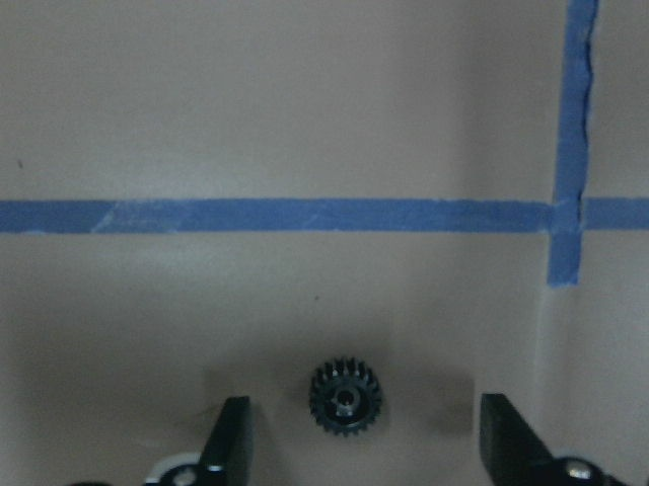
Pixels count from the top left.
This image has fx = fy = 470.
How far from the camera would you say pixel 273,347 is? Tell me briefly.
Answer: 14.6 centimetres.
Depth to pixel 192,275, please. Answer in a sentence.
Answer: I'd say 14.2 centimetres.
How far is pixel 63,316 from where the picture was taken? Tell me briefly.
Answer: 14.3 centimetres, roughly.
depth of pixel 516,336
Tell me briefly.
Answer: 14.8 centimetres from the camera.
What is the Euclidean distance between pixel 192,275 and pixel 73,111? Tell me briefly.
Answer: approx 5.8 centimetres
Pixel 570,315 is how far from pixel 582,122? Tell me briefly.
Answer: Estimated: 6.0 centimetres.
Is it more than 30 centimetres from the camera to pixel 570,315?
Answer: no
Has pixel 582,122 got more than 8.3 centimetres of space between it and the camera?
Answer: yes
